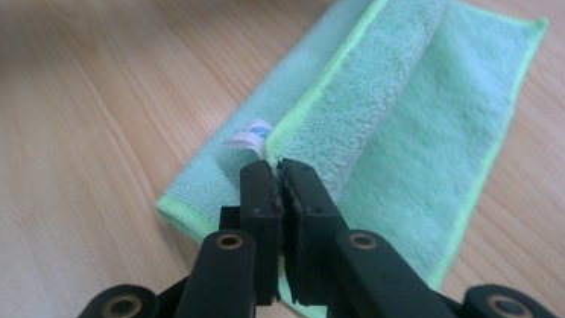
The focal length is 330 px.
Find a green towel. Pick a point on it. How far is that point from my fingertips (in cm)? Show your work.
Where the fingertips would meet: at (271, 187), depth ≈ 11.2 cm
Green towel: at (386, 99), depth ≈ 16.7 cm
Forward = object depth - fingertip depth = 16.7 - 11.2 = 5.5 cm
Right of the fingertips ≈ 6.3 cm
Down from the fingertips ≈ -4.2 cm
Distance = √(forward² + right² + down²) = √(5.5² + 6.3² + (-4.2)²) = 9.4 cm
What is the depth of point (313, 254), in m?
0.076
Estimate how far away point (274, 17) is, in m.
0.238
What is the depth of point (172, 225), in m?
0.164
